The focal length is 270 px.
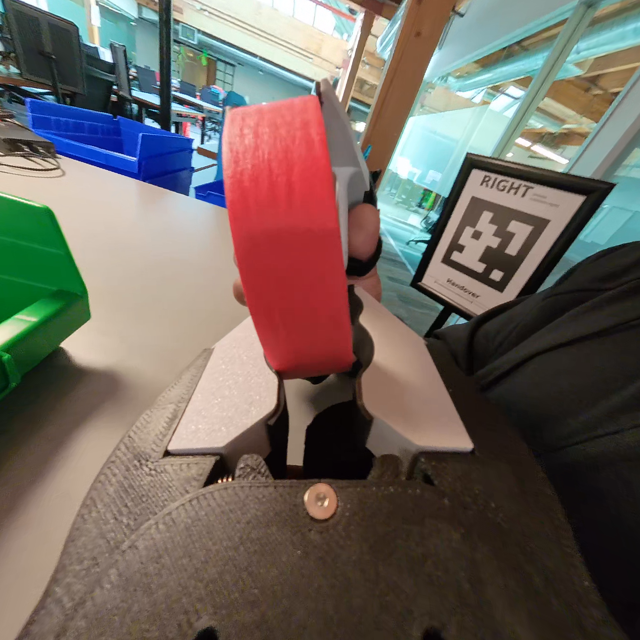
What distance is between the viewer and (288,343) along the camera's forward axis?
8.2 cm

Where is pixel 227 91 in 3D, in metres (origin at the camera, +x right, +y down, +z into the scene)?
(-1.698, -4.187, 4.913)

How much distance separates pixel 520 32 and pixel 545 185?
139.67 inches

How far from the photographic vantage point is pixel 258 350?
0.302 feet

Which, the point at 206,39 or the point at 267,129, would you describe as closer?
the point at 267,129

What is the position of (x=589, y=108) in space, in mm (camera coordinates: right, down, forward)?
(2956, -2313, 2941)

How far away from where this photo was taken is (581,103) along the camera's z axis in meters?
2.943

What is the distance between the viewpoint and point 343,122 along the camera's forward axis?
0.337ft

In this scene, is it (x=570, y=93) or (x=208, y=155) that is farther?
(x=570, y=93)

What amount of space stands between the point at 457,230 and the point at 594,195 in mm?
215

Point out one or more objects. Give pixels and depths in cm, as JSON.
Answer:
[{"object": "grey table", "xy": [138, 249], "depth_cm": 33.9}, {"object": "red tape roll", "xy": [287, 225], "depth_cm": 6.6}, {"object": "framed marker sign", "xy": [502, 235], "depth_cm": 53.3}, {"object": "dark sleeve", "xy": [554, 346], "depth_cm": 24.2}, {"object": "green bin", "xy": [35, 277], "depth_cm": 17.5}]

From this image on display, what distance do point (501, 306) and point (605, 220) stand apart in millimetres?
2043

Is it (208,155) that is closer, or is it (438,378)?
(438,378)

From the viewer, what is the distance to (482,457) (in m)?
0.060

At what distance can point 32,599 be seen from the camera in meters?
0.110

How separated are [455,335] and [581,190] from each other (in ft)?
1.090

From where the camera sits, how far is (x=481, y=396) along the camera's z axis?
0.245 ft

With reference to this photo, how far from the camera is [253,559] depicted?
4.3 centimetres
